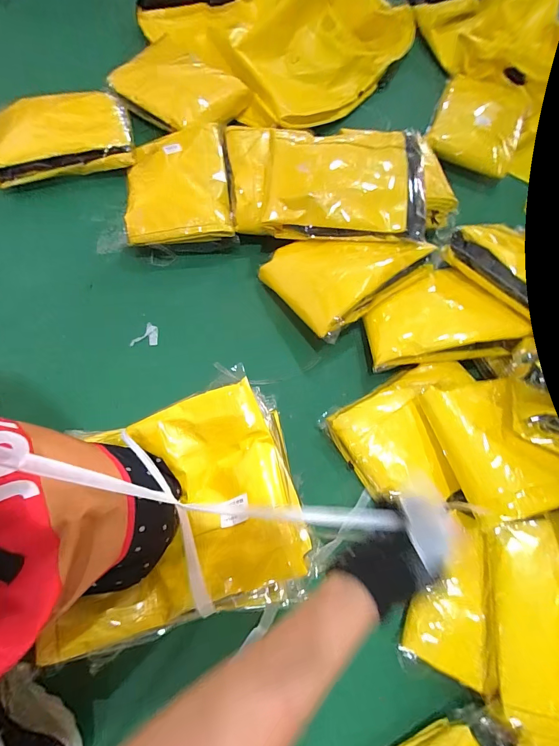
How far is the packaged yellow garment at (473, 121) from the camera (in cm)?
97.5
